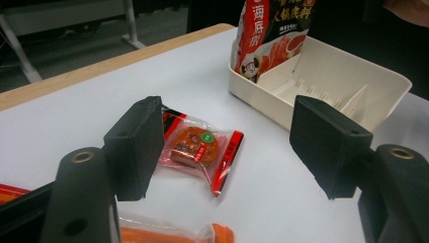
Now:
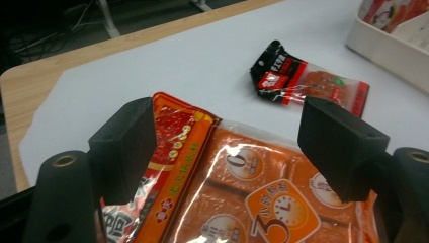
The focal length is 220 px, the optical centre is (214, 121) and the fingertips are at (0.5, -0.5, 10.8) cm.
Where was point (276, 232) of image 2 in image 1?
out of view
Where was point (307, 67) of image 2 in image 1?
[182, 122]
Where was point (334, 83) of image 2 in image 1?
[202, 140]
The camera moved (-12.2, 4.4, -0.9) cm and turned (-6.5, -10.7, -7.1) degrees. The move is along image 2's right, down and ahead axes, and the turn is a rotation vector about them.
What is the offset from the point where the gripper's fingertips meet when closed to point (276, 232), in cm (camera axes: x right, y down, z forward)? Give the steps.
Match in image 1: out of view, so can't triangulate
Estimated depth ≈ 17.2 cm
Right of the camera = (x − centre x) × depth / focal length = (276 − 214) × 17.2 / 220 = 4.8 cm
Down from the camera = (y − centre y) × depth / focal length = (232 − 121) × 17.2 / 220 = 8.7 cm
Offset = (right, down, depth) − fingertips = (4.8, 8.7, 17.2) − (0.5, -0.5, 10.8) = (4.3, 9.2, 6.4) cm
Between the fingers? no
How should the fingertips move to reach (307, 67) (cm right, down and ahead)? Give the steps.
Match in image 1: (182, 122)
Lens distortion: small
With the camera's turn undone = (182, 122) rotated by (6.5, 10.7, 7.1) degrees = (225, 96)
Disparity in x = 225 − 307 = -82 px
Pixels from centre = 225 − 214 = 11 px
Depth = (focal length × move right − pixels from centre × move ahead) / disparity = (220 × (-12.2) − 11 × (-0.9)) / (-82) = (-2684 − (-9.9)) / (-82) = -2674.1 / (-82) = 32.6 cm
Right of the camera = (x − centre x) × depth / focal length = (307 − 214) × 32.6 / 220 = 13.8 cm
Down from the camera = (y − centre y) × depth / focal length = (67 − 121) × 32.6 / 220 = -8.0 cm
Offset = (right, down, depth) − fingertips = (13.8, -8.0, 32.6) − (0.5, -0.5, 10.8) = (13.3, -7.5, 21.8) cm
Between the fingers? no
